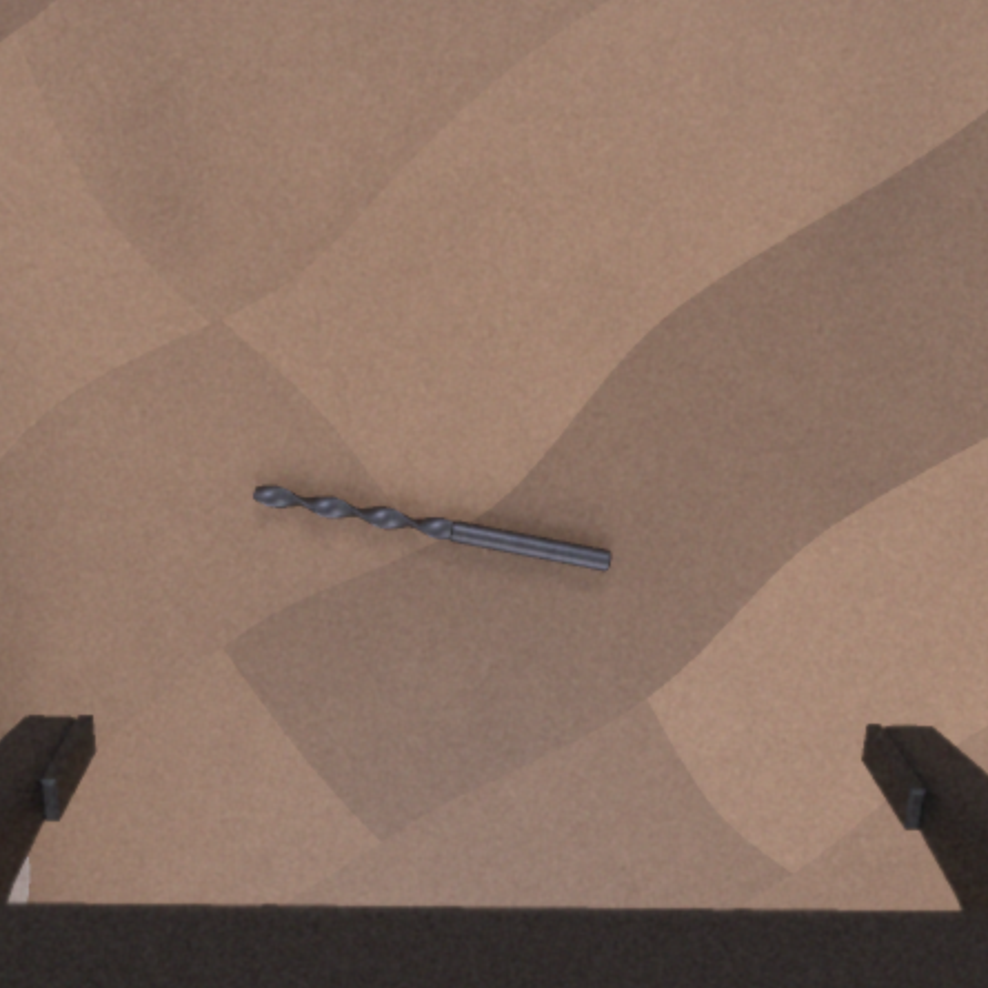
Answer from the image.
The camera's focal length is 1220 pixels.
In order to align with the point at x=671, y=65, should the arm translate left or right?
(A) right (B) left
A
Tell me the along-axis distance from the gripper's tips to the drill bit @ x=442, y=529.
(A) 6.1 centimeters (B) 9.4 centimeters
A
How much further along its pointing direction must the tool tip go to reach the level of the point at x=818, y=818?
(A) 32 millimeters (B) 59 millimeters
B
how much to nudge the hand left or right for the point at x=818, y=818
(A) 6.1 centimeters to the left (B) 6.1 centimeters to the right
B
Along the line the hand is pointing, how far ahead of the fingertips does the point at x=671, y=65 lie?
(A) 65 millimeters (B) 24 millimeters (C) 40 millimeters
A
